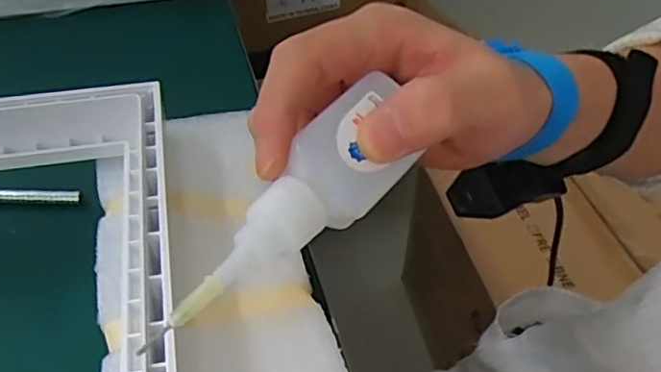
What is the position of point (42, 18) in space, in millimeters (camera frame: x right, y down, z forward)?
(-228, -133, 477)

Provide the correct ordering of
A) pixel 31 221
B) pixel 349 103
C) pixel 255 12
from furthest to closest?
pixel 255 12 > pixel 31 221 > pixel 349 103

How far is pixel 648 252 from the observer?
0.861 meters

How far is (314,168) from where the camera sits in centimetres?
19.8

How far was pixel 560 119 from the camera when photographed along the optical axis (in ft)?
0.926

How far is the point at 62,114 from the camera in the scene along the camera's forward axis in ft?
0.912

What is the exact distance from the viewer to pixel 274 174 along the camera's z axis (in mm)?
200

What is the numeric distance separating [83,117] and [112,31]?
243 millimetres

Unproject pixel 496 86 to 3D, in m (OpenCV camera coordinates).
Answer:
(0.055, -0.033, 0.212)

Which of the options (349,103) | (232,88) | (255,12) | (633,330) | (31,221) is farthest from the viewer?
(255,12)

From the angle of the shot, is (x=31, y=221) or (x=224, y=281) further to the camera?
(x=31, y=221)

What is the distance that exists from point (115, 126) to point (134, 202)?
0.049m

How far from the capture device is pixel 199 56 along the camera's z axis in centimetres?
52.9

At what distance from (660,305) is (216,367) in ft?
0.583

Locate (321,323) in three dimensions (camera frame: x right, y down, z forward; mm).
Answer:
(-3, 51, 224)

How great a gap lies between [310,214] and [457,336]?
0.746 meters

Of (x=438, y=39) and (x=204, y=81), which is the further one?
(x=204, y=81)

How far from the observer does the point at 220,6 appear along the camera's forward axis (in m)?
0.511

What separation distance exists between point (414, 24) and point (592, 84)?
0.433ft

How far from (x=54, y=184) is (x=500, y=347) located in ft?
1.076

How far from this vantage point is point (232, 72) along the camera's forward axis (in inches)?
21.68

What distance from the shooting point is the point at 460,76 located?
0.685 ft
